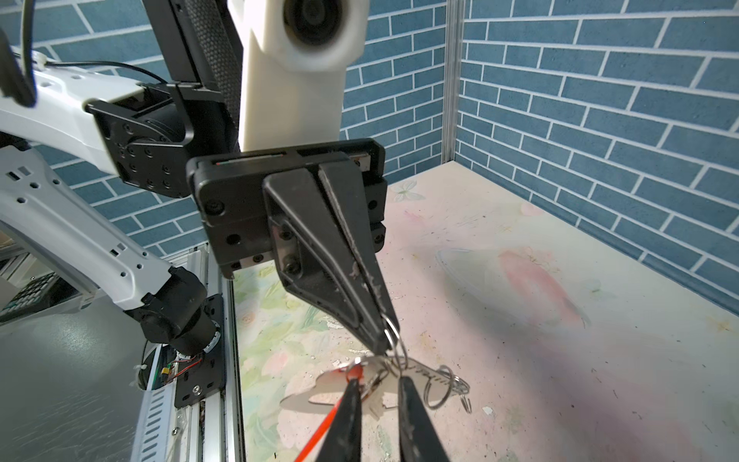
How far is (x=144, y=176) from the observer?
0.17 meters

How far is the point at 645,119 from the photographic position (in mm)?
424

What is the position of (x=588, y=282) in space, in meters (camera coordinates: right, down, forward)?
(0.378, 0.066, 0.464)

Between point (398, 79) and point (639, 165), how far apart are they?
544 millimetres

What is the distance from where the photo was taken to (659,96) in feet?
1.32

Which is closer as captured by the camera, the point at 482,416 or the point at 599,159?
the point at 482,416

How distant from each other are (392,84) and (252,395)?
0.72 metres

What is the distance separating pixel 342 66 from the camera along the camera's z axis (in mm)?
95

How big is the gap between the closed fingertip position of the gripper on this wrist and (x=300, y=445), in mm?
332

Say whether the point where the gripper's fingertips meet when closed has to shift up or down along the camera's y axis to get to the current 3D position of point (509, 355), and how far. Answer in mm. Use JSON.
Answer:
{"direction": "down", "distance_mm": 108}

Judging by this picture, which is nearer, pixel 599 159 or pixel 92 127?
pixel 92 127

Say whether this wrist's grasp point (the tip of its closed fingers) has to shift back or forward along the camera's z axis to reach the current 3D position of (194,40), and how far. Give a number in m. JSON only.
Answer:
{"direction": "forward", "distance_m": 0.036}

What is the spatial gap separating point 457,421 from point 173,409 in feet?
1.36

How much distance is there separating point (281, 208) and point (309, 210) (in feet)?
0.05

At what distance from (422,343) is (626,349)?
29.1 centimetres

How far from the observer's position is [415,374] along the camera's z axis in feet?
0.34

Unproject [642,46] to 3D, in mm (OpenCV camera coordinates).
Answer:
(407, -281, 398)

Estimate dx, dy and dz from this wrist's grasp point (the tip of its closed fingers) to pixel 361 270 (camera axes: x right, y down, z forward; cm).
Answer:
(-0.4, -4.0, 0.3)

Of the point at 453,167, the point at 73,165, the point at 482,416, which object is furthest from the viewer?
the point at 453,167

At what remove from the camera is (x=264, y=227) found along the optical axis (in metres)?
0.12

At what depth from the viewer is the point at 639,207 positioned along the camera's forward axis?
0.47m

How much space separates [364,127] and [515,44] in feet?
1.26

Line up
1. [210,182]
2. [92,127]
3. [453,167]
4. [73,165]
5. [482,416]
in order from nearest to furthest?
[210,182] < [92,127] < [482,416] < [73,165] < [453,167]

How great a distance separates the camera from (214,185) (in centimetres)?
9.7

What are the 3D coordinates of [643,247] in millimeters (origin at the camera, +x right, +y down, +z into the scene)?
(505, 9, 491)

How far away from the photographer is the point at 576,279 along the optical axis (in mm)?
471
